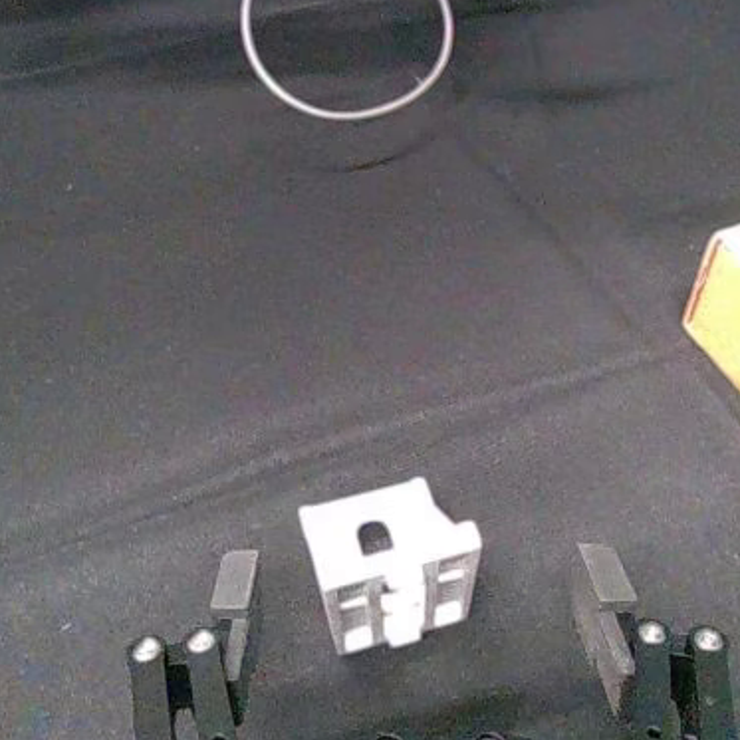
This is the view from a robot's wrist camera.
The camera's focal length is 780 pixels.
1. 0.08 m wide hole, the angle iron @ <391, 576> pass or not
yep
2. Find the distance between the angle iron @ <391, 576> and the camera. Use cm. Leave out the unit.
16.7
